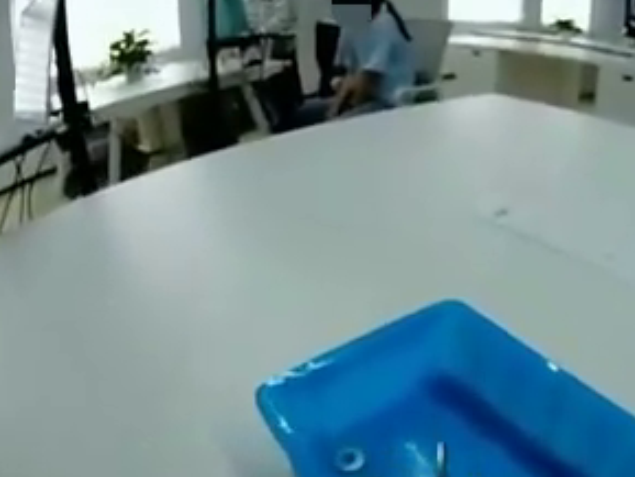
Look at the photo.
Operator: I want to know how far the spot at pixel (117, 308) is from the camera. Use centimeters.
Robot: around 38.0 cm
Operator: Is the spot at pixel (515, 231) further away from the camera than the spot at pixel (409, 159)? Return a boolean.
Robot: false
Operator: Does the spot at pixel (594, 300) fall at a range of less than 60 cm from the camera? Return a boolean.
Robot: true
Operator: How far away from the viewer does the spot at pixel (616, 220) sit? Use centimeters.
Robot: around 41.8 cm
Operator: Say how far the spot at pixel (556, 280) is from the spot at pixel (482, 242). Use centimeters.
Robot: around 8.5 cm
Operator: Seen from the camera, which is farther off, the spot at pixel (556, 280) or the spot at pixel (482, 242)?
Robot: the spot at pixel (482, 242)
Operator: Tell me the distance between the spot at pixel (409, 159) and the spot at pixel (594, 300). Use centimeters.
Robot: around 37.3 cm
